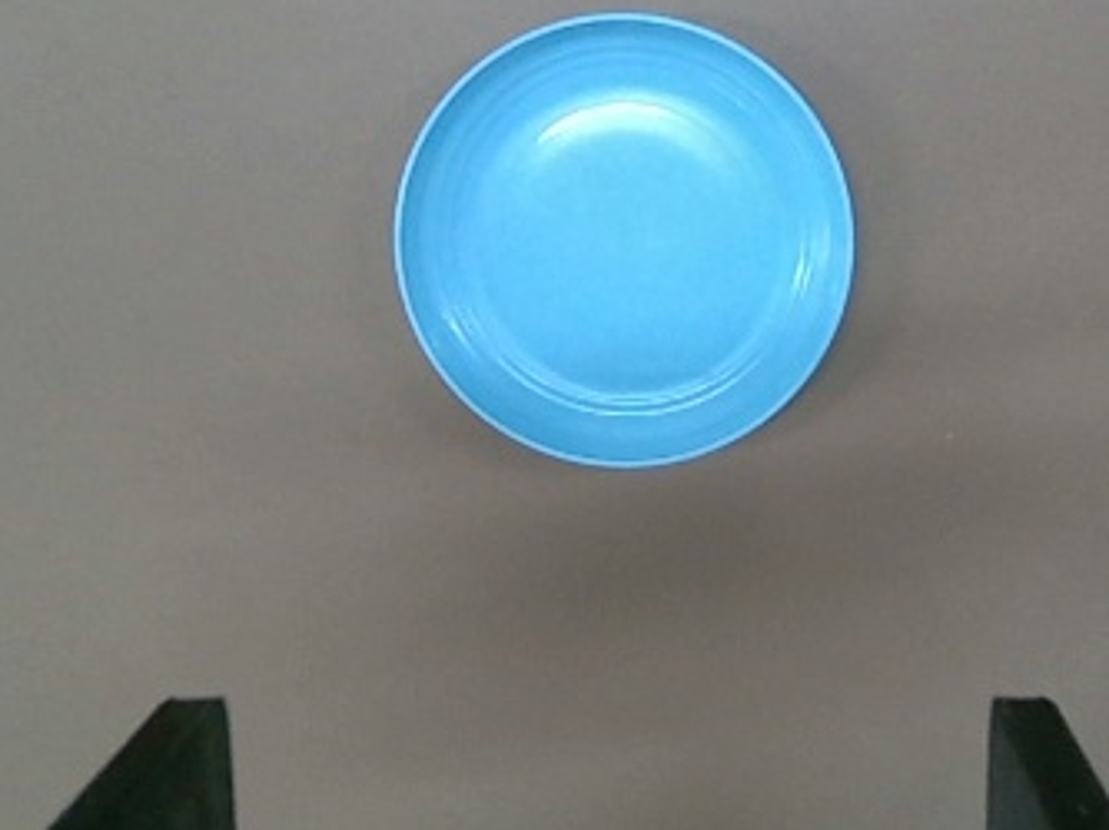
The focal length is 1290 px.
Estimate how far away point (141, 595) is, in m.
0.60
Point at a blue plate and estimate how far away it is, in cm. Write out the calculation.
Position in the image: (622, 207)
Edge pixels: (396, 240), (851, 240)
Size in pixels = 851 - 396 = 455 px
Physical size: about 19.6 cm
Distance = focal length * physical size / size in pixels = 1290 * 19.6 / 455 = 55.6 cm
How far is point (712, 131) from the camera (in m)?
0.56
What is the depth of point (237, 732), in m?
0.61
